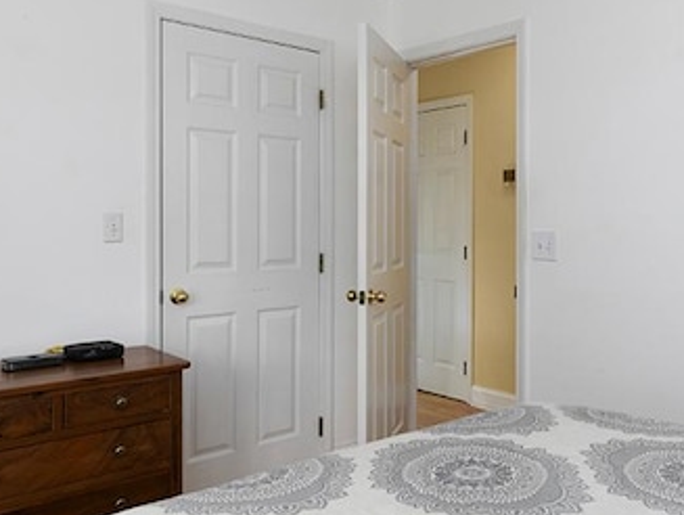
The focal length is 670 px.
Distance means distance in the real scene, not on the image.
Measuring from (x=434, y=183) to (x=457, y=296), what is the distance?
0.80m

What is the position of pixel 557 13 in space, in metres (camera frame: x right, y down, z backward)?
(0.88, -1.00, -2.58)

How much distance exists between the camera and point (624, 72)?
2349 mm

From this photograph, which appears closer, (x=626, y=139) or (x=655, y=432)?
(x=655, y=432)

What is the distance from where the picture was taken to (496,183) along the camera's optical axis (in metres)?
4.12

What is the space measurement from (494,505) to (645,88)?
1706 mm

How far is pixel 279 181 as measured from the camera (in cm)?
309

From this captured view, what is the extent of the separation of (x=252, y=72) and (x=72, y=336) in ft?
4.25

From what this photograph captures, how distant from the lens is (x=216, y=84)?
2893 millimetres

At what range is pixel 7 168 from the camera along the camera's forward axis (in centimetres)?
250

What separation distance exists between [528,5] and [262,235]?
153cm

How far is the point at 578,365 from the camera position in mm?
2561

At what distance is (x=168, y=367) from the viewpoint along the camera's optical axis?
2.37 m

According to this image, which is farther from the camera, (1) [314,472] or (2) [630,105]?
(2) [630,105]

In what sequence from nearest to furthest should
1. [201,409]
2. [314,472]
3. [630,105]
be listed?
1. [314,472]
2. [630,105]
3. [201,409]

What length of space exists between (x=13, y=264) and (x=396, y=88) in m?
1.72

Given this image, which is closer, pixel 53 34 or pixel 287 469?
pixel 287 469

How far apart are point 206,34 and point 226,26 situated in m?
0.10

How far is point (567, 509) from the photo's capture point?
1222mm

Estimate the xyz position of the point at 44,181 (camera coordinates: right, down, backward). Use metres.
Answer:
(-1.05, -0.28, -2.57)

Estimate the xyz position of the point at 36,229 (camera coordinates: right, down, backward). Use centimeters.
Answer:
(-107, -11, -256)

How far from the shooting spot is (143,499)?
2367 millimetres

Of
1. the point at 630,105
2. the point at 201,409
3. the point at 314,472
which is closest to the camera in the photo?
the point at 314,472
